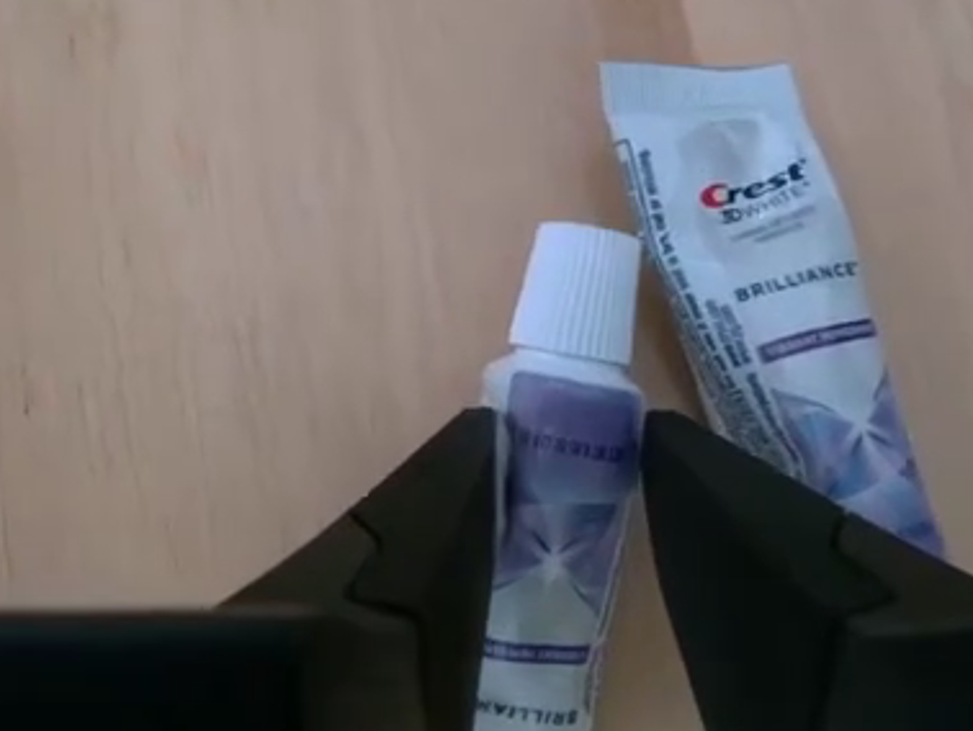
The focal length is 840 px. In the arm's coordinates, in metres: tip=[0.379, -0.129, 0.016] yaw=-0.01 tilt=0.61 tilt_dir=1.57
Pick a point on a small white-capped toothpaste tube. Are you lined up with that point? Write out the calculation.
Small white-capped toothpaste tube: at (557, 495)
Where the gripper would land if lowered straight down: (575, 454)
Gap right in the picture ≈ -0.003 m
Gap up in the picture ≈ -0.005 m
Picture right, in the arm's axes = (cos(yaw), sin(yaw)) = (cos(-0.01), sin(-0.01)) = (1.000, -0.010)
Picture up, in the arm's axes = (-sin(yaw), cos(yaw)) = (0.010, 1.000)
Move = gap right × picture right + gap up × picture up = -0.003 × (1.000, -0.010) + (-0.005) × (0.010, 1.000) = (-0.003, -0.005) m
Target = tip + move = (0.379, -0.129) + (-0.003, -0.005) = (0.376, -0.134) m
Length of the move = √((-0.003)² + (-0.005)²) = 0.006 m
Lined up (within 0.02 m)? 0.006 < 0.02, so yes
